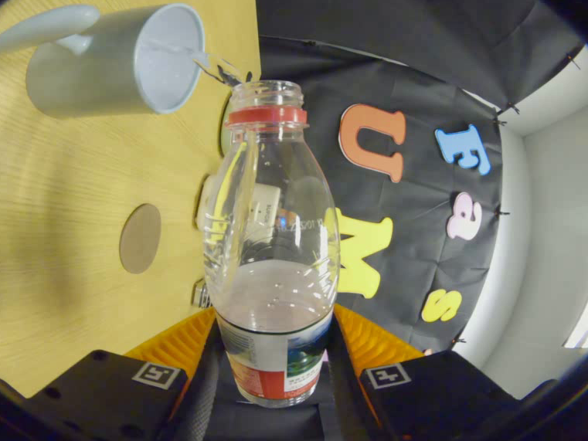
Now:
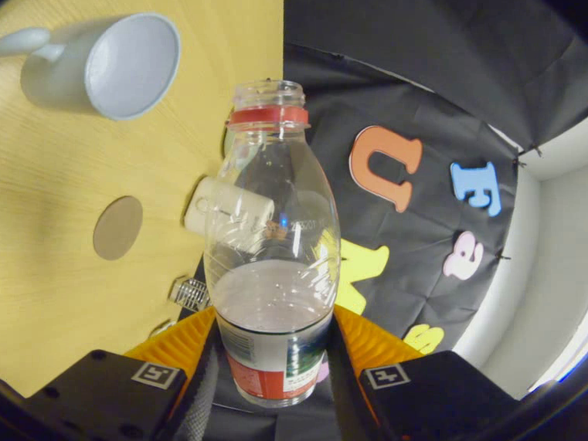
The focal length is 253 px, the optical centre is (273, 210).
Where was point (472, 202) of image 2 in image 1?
[462, 164]
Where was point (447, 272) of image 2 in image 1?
[452, 234]
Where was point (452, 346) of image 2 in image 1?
[472, 307]
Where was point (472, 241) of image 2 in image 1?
[469, 201]
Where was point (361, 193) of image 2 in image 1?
[356, 169]
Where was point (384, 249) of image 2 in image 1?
[387, 220]
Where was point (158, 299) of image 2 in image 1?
[182, 306]
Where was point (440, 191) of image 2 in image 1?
[429, 157]
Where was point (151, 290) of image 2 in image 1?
[176, 298]
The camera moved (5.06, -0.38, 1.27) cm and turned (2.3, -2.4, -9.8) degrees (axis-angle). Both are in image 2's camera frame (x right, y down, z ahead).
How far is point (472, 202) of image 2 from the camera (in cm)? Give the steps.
Match in image 1: (462, 164)
Lens distortion: too large to triangulate
Depth by eye ≈ 92.2 cm
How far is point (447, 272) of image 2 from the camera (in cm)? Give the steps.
Match in image 1: (452, 234)
Lens distortion: too large to triangulate
Depth by eye ≈ 89.2 cm
